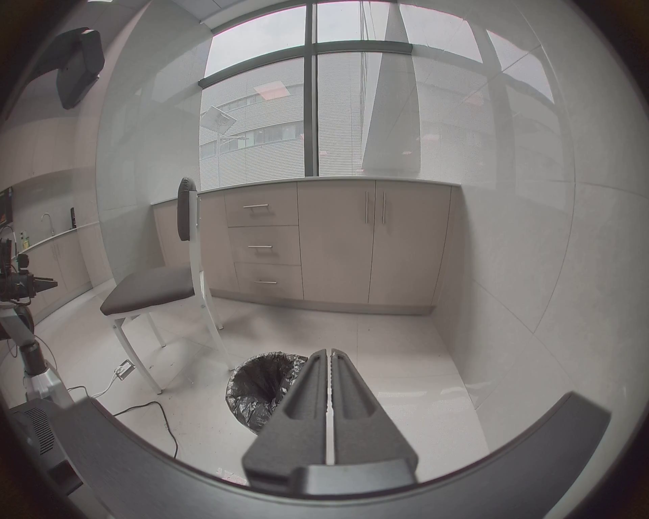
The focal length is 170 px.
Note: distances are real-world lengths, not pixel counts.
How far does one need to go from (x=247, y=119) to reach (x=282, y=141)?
0.431 m

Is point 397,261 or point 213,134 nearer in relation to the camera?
point 397,261

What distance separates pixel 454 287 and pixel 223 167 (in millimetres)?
1997

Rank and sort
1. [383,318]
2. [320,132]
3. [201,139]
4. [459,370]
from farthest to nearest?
[201,139] > [320,132] > [383,318] > [459,370]

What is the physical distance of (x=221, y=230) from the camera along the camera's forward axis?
97.7 cm

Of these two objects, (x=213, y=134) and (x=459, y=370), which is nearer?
(x=459, y=370)

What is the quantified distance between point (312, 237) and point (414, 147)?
41.08 inches

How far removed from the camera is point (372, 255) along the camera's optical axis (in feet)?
2.875

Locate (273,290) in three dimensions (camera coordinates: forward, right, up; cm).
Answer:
(105.4, -31.7, -18.8)

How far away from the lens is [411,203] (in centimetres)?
75.4

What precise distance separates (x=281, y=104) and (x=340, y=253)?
52.06 inches

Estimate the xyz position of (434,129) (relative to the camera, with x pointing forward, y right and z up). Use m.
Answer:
(0.832, 0.693, 0.817)

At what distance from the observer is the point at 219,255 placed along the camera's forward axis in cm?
104.5

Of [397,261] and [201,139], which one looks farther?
[201,139]

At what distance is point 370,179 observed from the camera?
2.481 feet

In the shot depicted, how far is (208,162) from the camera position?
55.01 inches

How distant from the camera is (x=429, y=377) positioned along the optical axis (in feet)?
1.959

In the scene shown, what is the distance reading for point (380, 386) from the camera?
0.594m

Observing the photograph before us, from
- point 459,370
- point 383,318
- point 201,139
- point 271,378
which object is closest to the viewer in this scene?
point 271,378

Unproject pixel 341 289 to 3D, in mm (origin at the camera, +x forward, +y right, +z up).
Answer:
(971, 95, -164)

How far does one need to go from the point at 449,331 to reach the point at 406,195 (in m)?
0.705

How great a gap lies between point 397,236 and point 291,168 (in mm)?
993

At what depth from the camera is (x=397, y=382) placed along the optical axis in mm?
604
